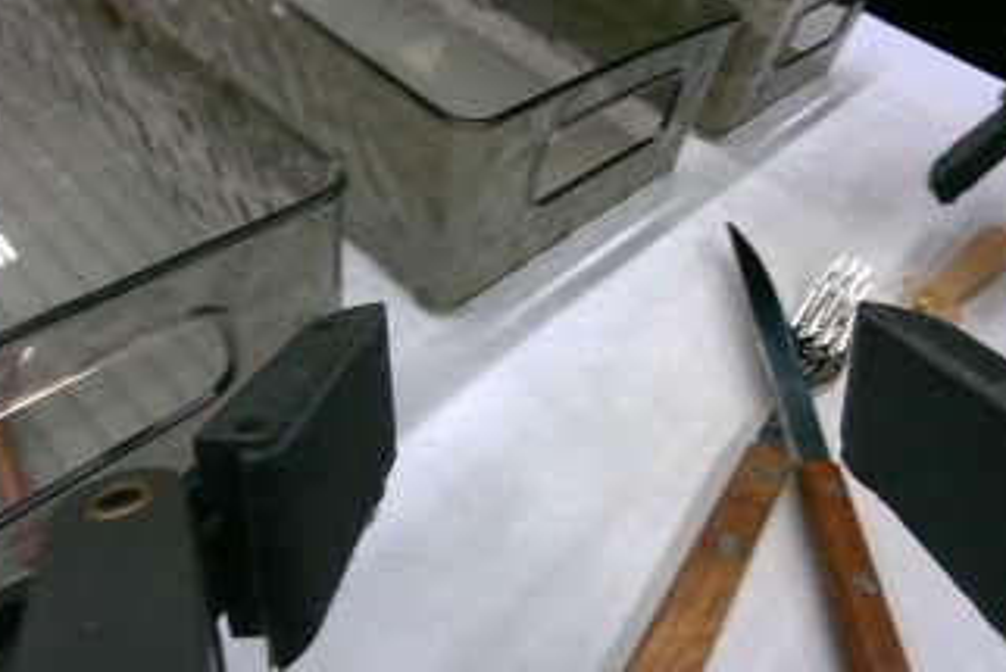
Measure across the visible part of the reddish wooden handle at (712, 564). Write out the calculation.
Real size ≈ 1.4 cm
Opposite edges: (688, 551), (737, 578)
Size in pixels = √((737 - 688)² + (578 - 551)²) = 56 px
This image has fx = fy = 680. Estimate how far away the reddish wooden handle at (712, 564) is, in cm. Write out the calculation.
Distance = focal length · real size / size in pixels = 680 · 1.4 / 56 = 17.0 cm
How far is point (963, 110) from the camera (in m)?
0.43
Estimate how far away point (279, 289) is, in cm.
15.1
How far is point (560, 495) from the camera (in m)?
0.19
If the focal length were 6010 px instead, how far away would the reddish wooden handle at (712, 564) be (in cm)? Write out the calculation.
Distance = focal length · real size / size in pixels = 6010 · 1.4 / 56 = 150.2 cm
